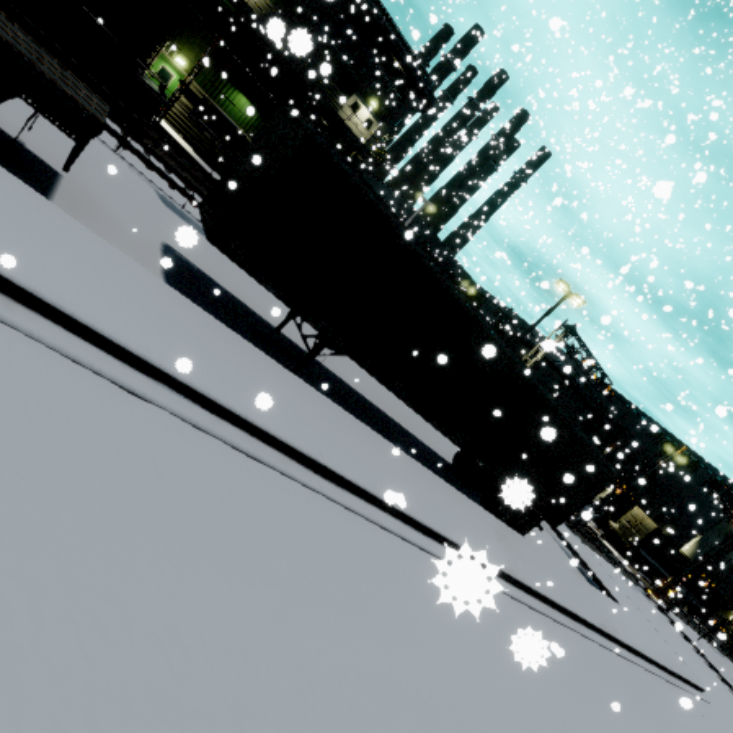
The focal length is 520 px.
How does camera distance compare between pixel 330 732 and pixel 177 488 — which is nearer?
pixel 330 732

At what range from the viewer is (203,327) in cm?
822

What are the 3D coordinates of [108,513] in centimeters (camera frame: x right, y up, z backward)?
(-207, -118, -402)

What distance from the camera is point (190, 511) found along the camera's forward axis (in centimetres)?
485

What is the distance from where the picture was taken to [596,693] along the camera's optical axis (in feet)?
35.7

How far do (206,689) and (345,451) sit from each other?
18.5 feet

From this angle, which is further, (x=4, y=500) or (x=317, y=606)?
(x=317, y=606)

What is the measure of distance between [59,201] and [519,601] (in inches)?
476

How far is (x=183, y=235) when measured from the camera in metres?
3.61

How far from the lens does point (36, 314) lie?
17.1ft

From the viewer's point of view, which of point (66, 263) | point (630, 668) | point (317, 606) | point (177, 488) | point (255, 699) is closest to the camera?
point (255, 699)

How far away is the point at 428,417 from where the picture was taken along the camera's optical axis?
545 inches

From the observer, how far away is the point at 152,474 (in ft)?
15.9

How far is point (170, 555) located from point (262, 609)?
1.02 m

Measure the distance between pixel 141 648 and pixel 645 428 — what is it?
90418mm

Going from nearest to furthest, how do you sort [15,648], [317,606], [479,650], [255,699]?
[15,648], [255,699], [317,606], [479,650]

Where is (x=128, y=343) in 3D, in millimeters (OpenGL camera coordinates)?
(-2710, 246, -5772)

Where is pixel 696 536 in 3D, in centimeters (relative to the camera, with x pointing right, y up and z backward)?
(4277, -2237, -7016)

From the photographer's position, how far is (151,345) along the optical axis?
6169 millimetres

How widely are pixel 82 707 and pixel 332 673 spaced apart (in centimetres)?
249

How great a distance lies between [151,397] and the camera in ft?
18.8

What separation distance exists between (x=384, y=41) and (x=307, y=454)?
37.4 meters
